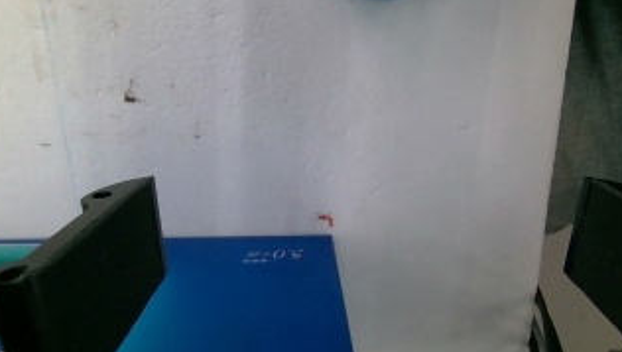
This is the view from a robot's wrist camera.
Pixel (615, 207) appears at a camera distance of 83 mm.
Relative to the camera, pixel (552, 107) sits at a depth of 256 mm.
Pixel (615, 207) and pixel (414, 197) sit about 185 mm from each other.
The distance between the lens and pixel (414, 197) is 267 mm.
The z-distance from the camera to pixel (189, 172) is 260 mm.
